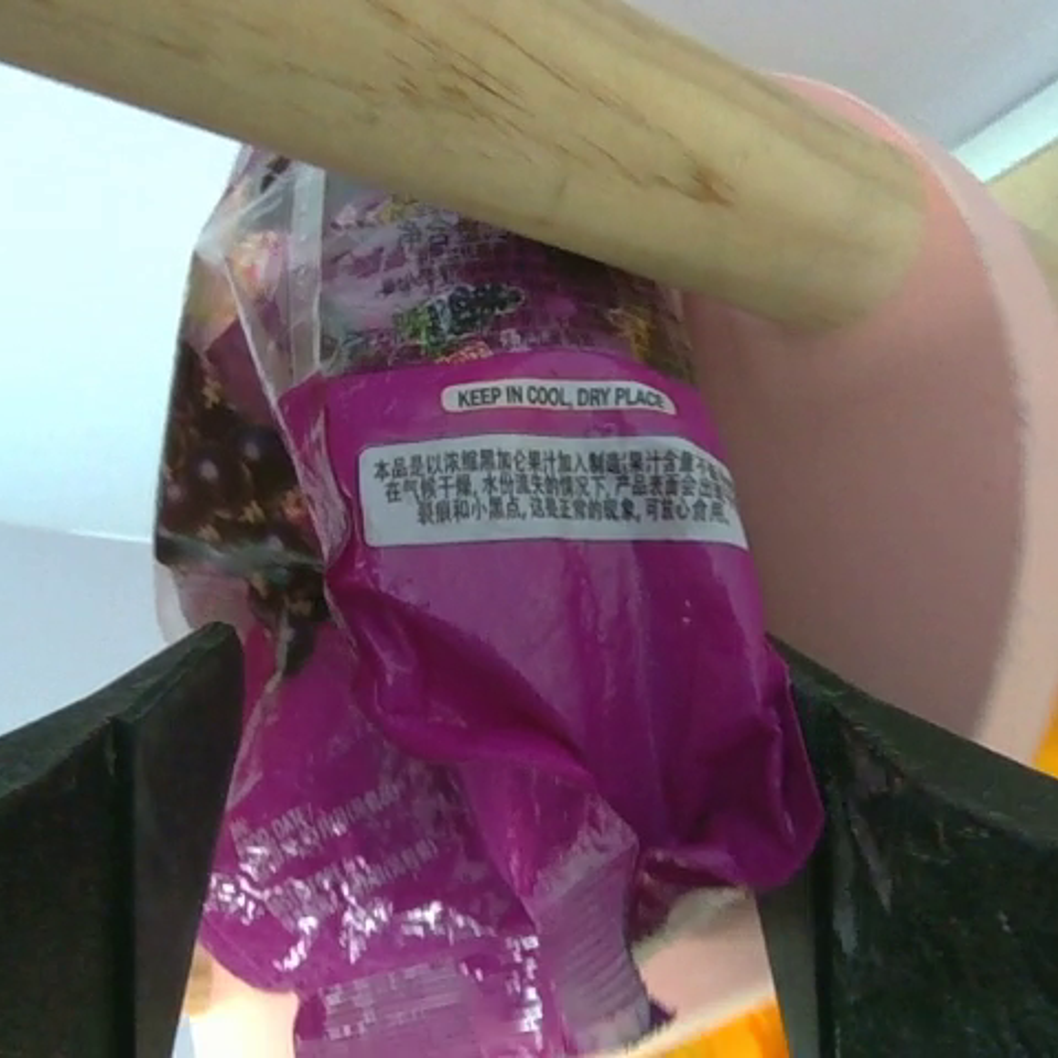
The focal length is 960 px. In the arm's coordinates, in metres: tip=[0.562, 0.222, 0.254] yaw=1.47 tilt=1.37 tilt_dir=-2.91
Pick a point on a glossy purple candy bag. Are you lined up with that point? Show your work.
Glossy purple candy bag: pixel (527, 770)
Going straight down, the gripper lands at: (479, 642)
Gap right in the picture ≈ 0.038 m
Gap up in the picture ≈ -0.022 m
Picture right, in the arm's axes = (cos(yaw), sin(yaw)) = (cos(1.47), sin(1.47)) = (0.101, 0.995)
Picture up, in the arm's axes = (-sin(yaw), cos(yaw)) = (-0.995, 0.101)
Move = gap right × picture right + gap up × picture up = 0.038 × (0.101, 0.995) + (-0.022) × (-0.995, 0.101) = (0.026, 0.036) m
Goal = tip + move = (0.562, 0.222) + (0.026, 0.036) = (0.588, 0.258) m
Length of the move = √(0.026² + 0.036²) = 0.044 m
Lined up (within 0.02 m)? 0.044 ≥ 0.02, so no
